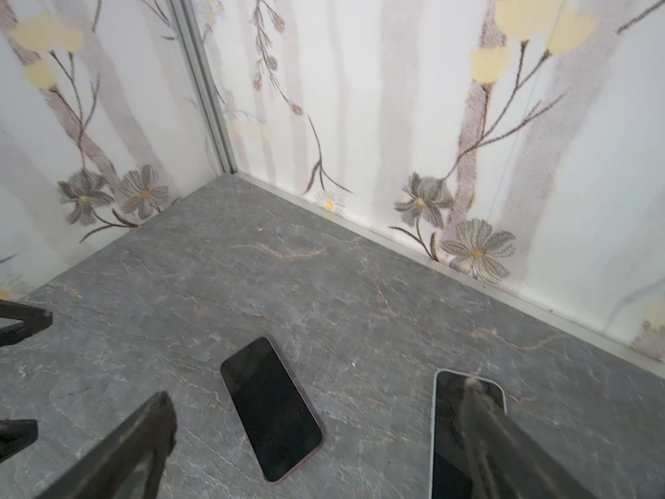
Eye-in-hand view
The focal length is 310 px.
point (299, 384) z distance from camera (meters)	0.39
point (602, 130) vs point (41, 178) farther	point (41, 178)
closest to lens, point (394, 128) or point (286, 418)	point (286, 418)
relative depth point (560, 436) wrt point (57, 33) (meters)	-0.10
